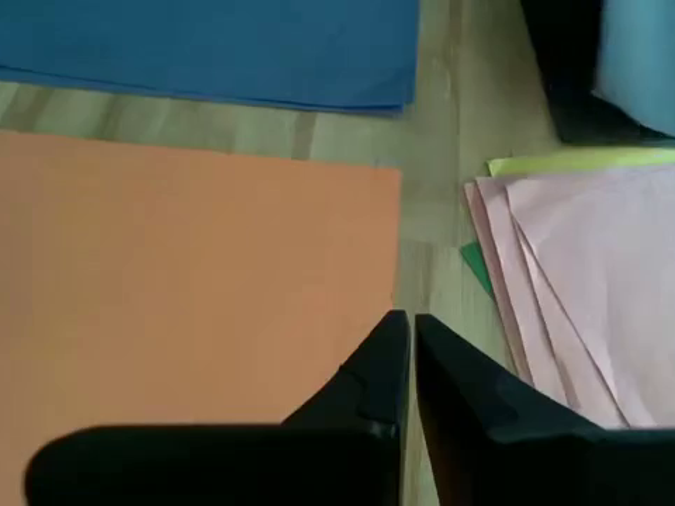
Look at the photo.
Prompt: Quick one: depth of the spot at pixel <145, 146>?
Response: Around 0.268 metres.

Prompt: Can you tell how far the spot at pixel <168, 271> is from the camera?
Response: I'd say 0.235 metres.

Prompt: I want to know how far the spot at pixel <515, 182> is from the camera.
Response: 0.259 metres from the camera.

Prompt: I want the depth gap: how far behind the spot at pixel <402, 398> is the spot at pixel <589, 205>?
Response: The spot at pixel <589, 205> sits 0.192 metres further back.

